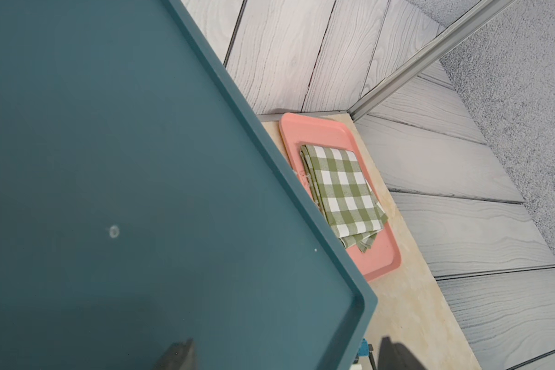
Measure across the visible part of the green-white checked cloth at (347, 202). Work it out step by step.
Actual size: about 19.2 cm
Opposite edges: (318, 146), (370, 246)
Size in the image = sqrt((370 - 318)^2 + (246 - 146)^2) = 113 px
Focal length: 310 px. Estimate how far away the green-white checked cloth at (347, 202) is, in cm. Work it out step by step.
Depth = focal length * actual size / size in the image = 310 * 19.2 / 113 = 52.7 cm
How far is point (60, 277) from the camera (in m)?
0.09
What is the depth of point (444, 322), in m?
0.63
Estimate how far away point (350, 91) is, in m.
0.68
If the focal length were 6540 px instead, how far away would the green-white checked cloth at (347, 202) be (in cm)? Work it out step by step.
Depth = focal length * actual size / size in the image = 6540 * 19.2 / 113 = 1111.2 cm
